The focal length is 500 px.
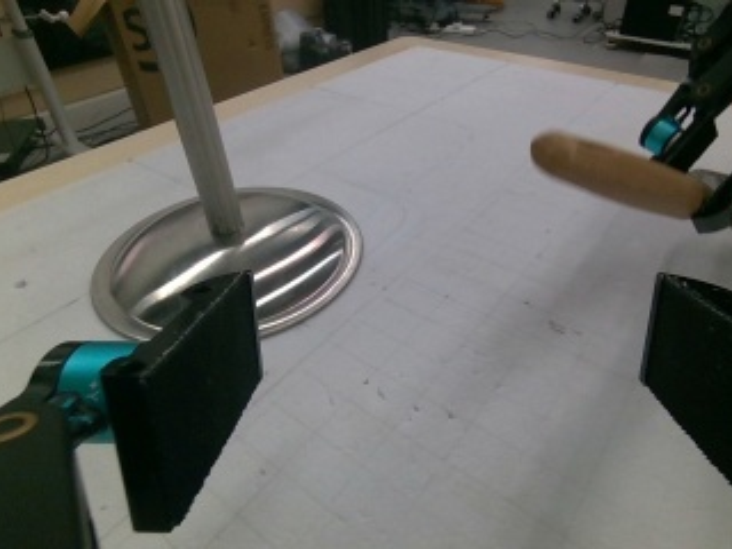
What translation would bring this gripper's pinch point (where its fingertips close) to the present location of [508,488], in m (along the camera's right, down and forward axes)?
(0.034, 0.071, 0.065)

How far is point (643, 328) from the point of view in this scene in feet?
0.766

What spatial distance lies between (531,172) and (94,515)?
1.063 feet

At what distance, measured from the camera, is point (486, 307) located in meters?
0.252

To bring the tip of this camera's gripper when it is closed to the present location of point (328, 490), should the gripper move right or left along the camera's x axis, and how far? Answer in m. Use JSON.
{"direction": "left", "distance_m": 0.032}

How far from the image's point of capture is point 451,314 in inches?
9.81

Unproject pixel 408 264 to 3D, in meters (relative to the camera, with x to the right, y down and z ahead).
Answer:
(0.025, -0.006, 0.282)

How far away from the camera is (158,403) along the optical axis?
6.9cm

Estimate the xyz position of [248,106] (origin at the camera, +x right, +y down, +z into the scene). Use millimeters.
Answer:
(-124, -179, 537)

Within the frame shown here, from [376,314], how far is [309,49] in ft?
7.902

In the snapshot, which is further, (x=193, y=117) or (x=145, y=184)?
(x=145, y=184)

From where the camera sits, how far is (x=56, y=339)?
252mm

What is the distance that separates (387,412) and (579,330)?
0.104 m

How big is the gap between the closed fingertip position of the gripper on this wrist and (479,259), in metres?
0.177

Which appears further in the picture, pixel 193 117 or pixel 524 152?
pixel 524 152

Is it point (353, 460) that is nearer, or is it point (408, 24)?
point (353, 460)

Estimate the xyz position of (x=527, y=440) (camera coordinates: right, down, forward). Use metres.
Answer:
(0.064, 0.066, 0.191)

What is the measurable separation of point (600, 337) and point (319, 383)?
0.441 ft

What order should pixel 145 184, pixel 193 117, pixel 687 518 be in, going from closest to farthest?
pixel 687 518 < pixel 193 117 < pixel 145 184

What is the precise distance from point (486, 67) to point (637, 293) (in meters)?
0.395

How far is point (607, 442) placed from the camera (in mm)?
188

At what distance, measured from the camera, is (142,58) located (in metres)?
1.678

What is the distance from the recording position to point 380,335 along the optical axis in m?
0.241

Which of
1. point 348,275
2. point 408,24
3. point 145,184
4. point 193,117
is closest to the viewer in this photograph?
point 193,117

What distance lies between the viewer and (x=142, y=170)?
0.389m

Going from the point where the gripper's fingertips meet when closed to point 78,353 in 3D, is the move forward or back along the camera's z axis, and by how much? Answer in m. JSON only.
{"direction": "back", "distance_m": 0.031}

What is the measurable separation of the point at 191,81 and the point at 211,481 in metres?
0.171
